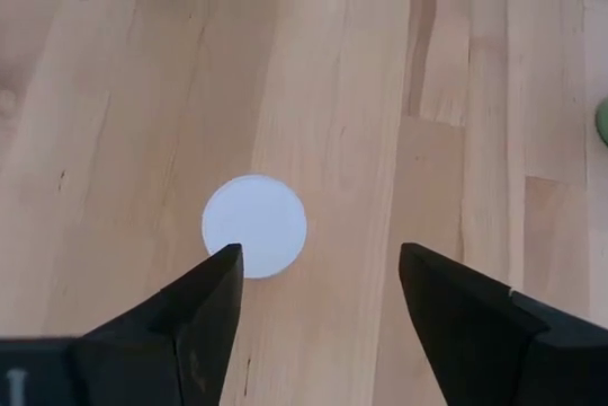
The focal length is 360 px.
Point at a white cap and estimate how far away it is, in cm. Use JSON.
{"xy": [253, 224], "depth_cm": 15.5}
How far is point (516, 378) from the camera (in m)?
0.06
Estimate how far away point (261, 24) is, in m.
0.25
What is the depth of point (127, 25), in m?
0.23
